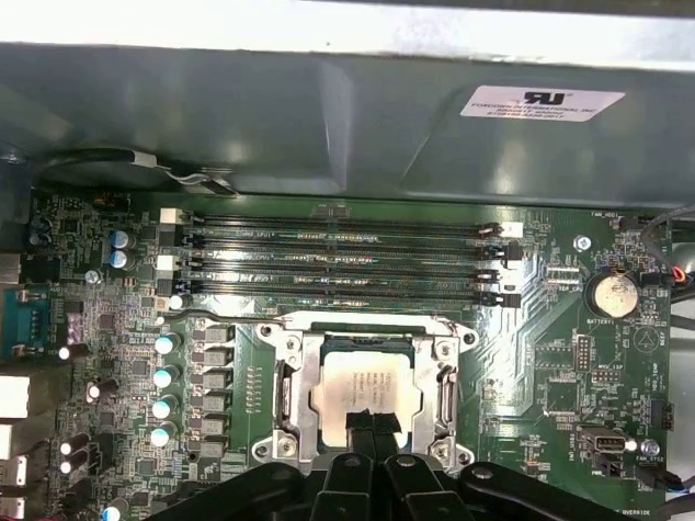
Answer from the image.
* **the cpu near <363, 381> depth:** 0.194 m.
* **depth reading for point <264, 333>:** 0.202 m.
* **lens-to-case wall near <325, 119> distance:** 0.112 m.
